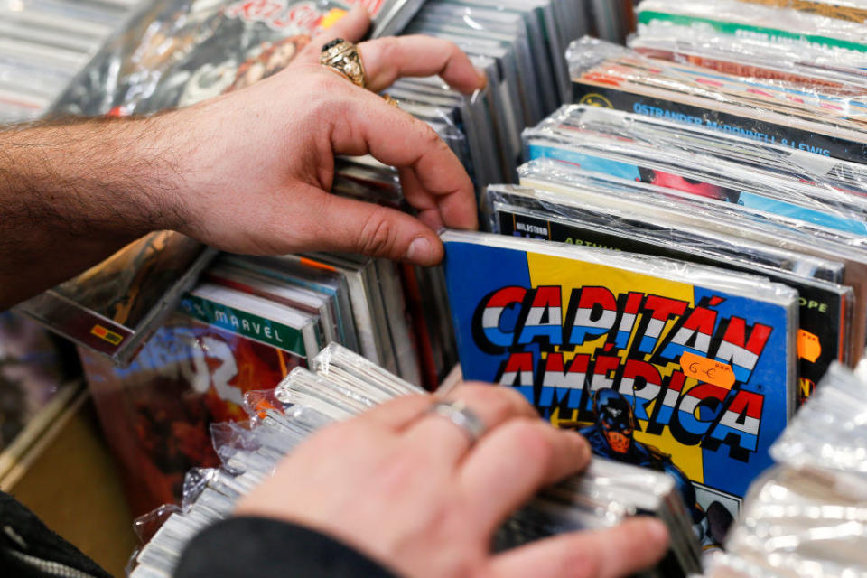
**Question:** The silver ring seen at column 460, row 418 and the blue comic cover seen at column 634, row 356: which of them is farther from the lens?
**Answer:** the blue comic cover

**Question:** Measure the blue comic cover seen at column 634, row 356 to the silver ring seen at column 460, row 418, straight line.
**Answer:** 0.145 meters

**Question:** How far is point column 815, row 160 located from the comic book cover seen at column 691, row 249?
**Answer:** 0.070 meters

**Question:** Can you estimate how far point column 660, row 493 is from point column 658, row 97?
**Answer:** 0.221 meters

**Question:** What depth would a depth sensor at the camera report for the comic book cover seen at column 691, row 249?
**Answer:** 0.546 meters

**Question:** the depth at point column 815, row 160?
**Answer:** 0.551 meters

